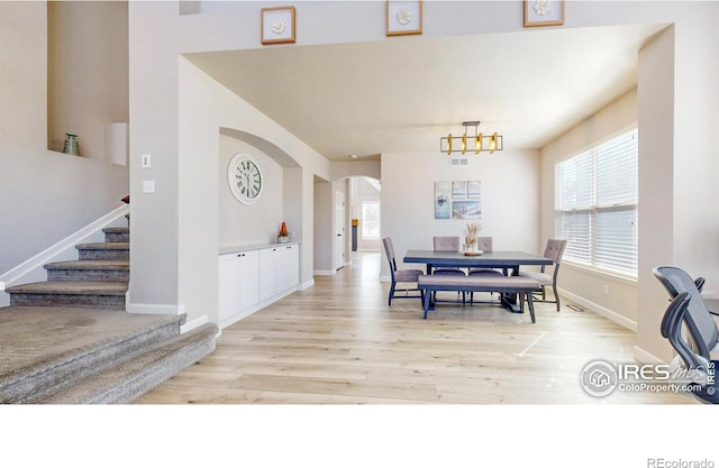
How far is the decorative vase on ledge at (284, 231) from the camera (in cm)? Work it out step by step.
Edges: (283, 221), (283, 243)
Physical size ≈ 37.3 cm
Size in pixels = 243 − 221 = 22 px
Focal length ≈ 330 px
Depth = focal length × physical size / size in pixels = 330 × 37.3 / 22 = 559.5 cm
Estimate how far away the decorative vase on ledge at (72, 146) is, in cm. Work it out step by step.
Edges: (71, 133), (71, 155)
Physical size ≈ 27.1 cm
Size in pixels = 155 − 133 = 22 px
Depth = focal length × physical size / size in pixels = 330 × 27.1 / 22 = 406.5 cm
